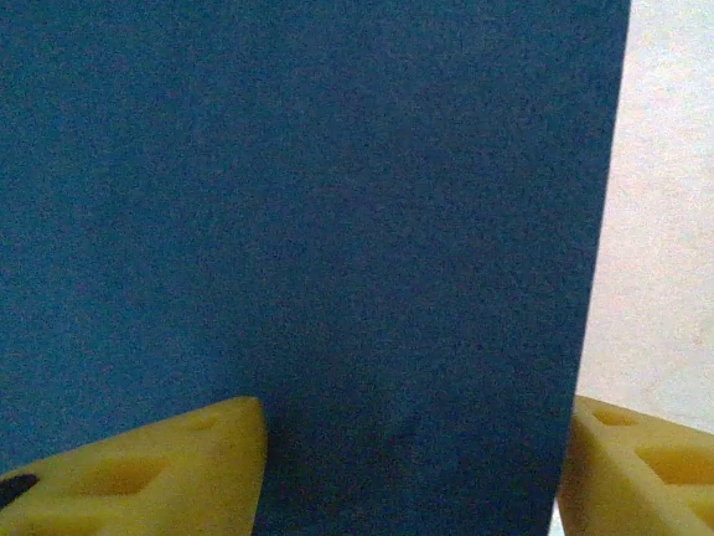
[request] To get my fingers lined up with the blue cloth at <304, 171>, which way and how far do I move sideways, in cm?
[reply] 2.0 centimeters to the left, more or less.
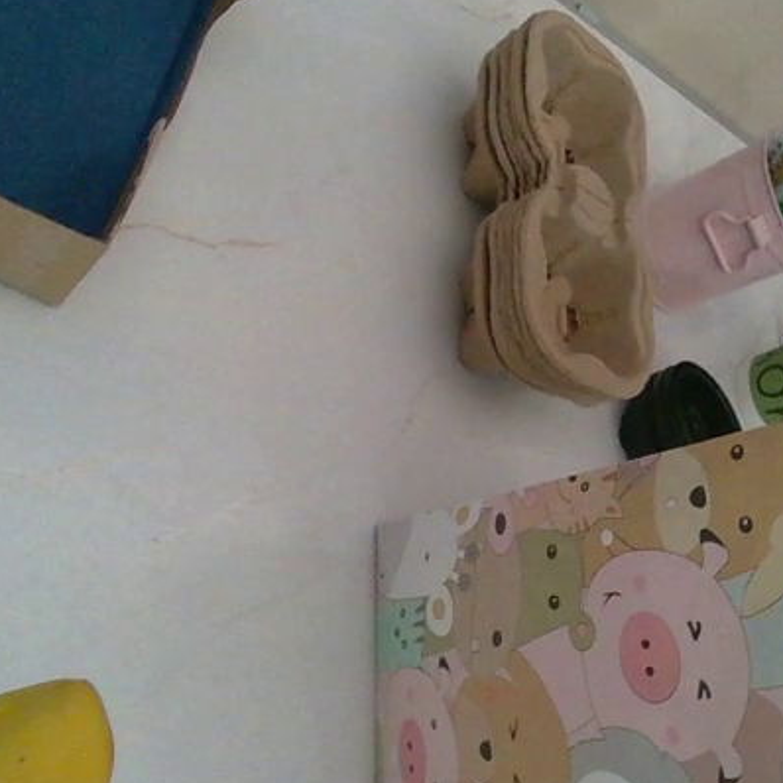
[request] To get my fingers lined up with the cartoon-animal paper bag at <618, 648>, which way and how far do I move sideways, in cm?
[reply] 4.6 centimeters to the right, more or less.
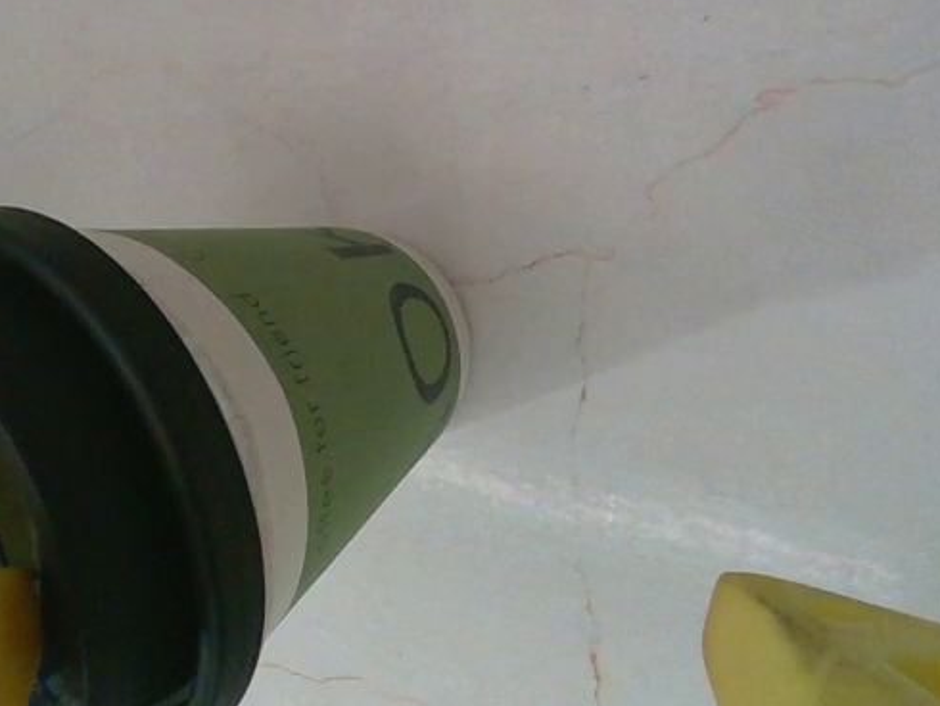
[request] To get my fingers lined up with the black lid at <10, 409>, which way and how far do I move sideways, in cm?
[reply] 4.2 centimeters to the left, more or less.
